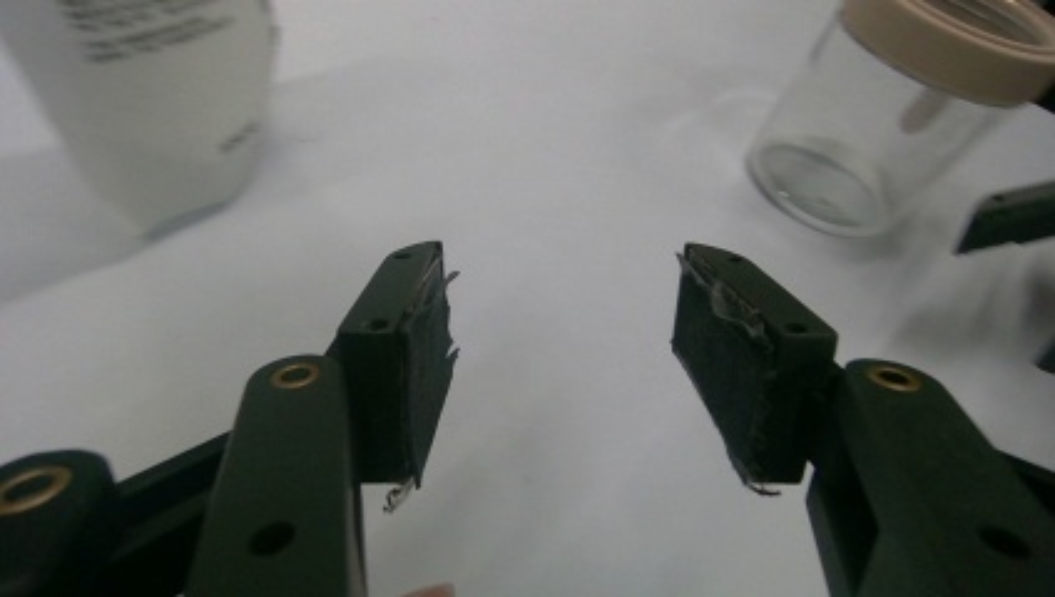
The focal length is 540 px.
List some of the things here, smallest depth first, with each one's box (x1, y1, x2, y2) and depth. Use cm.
white paper cup: [0, 0, 274, 234], 15.7 cm
clear jar: [746, 0, 1055, 236], 20.8 cm

